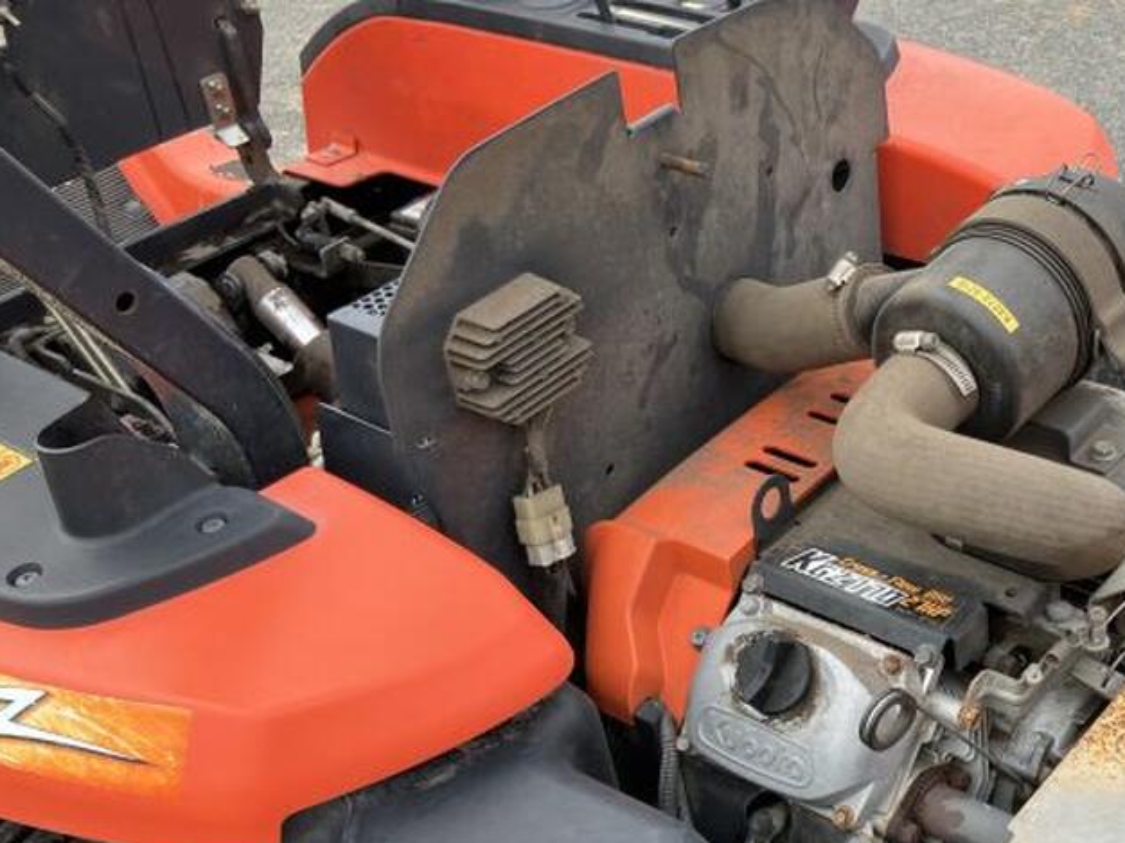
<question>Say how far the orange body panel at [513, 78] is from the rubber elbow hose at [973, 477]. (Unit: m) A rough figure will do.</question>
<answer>0.6 meters.</answer>
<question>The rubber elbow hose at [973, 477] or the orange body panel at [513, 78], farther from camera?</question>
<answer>The orange body panel.</answer>
